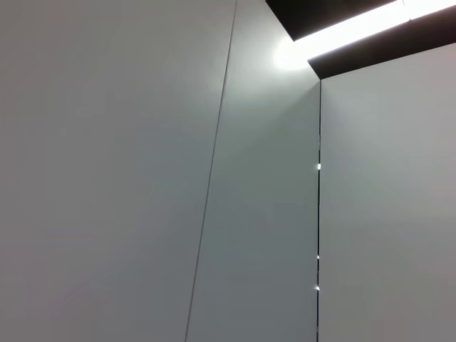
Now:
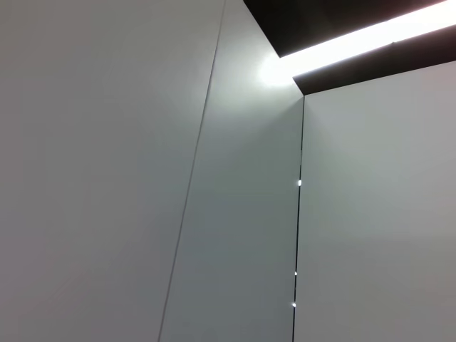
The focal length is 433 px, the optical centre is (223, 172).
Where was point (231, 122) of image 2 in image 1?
[248, 110]
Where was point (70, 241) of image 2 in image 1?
[98, 234]
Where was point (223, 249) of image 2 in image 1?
[244, 237]
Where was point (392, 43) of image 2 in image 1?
[410, 20]
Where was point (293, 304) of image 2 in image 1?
[317, 287]
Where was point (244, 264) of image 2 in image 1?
[265, 251]
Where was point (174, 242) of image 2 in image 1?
[196, 232]
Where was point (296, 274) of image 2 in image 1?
[318, 258]
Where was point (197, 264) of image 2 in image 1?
[220, 252]
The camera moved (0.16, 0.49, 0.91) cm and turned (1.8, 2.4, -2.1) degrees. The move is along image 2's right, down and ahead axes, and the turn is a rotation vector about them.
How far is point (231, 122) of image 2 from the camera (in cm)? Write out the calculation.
Match in image 1: (248, 110)
Lens distortion: small
Corrected for the turn = (248, 110) rotated by (-1.8, -2.4, 2.1) degrees = (232, 125)
Disparity in y = 125 - 122 = 3 px, too small to triangulate
Depth: about 86.2 cm
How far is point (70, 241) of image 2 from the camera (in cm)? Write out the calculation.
Match in image 1: (98, 234)
Lens distortion: small
Corrected for the turn = (98, 234) rotated by (-1.8, -2.4, 2.1) degrees = (75, 244)
Disparity in x = 75 - 70 = 5 px, too small to triangulate
Depth: about 48.6 cm
